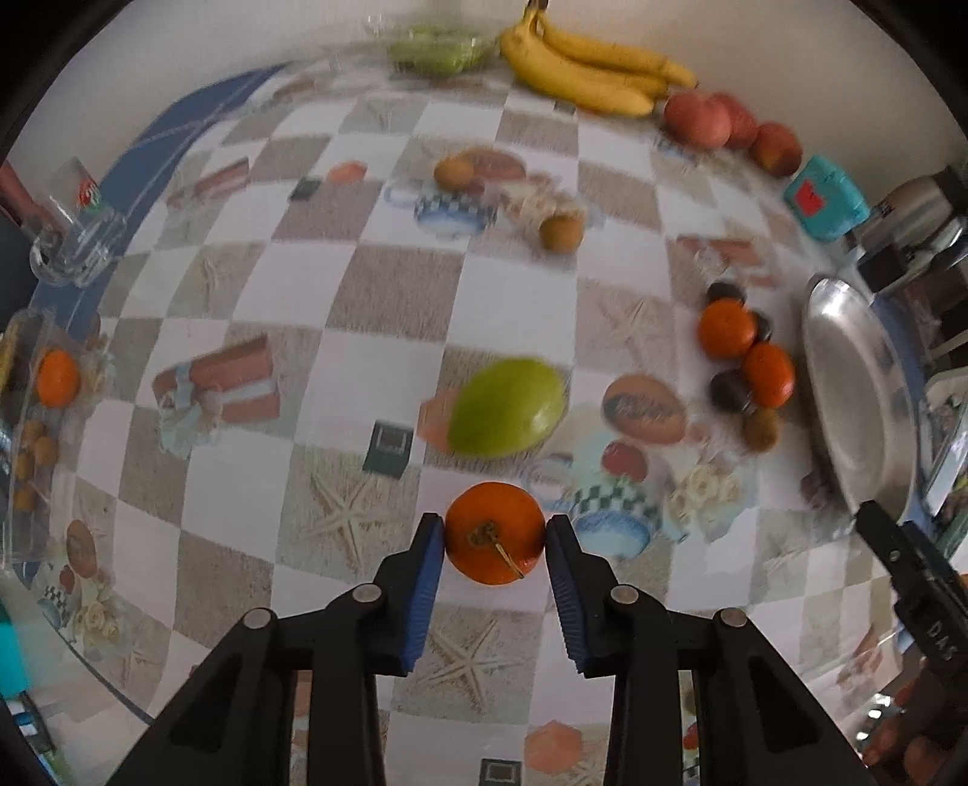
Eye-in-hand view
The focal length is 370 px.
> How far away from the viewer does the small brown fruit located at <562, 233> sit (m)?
~0.191m
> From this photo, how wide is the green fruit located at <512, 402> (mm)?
~47mm
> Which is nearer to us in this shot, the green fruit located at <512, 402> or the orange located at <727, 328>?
the green fruit
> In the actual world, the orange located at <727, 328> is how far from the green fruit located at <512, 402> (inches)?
~5.6in
